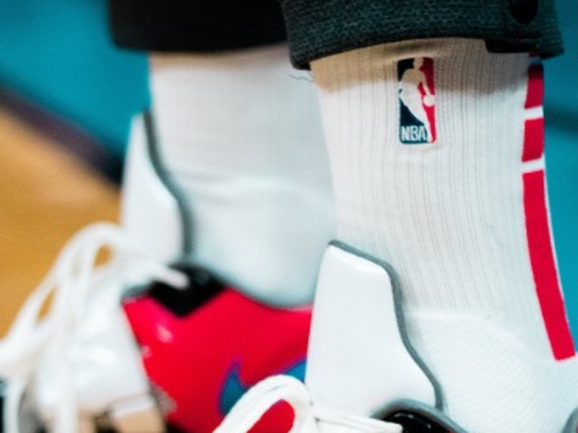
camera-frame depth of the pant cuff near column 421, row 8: 1.09 m
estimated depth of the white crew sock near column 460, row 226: 1.16 m
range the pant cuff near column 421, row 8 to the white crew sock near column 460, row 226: 0.11 m
